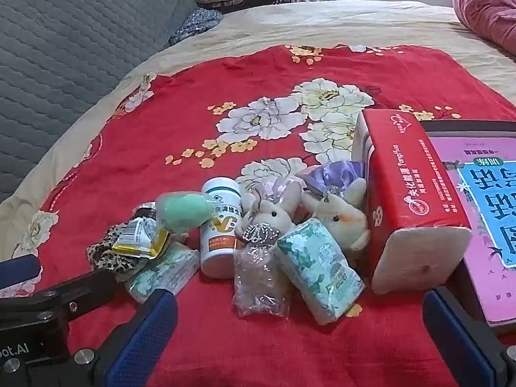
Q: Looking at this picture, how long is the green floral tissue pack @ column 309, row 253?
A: Roughly 2.9 inches at its longest.
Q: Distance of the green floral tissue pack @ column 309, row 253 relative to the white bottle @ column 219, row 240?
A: Best guess: 3.8 inches.
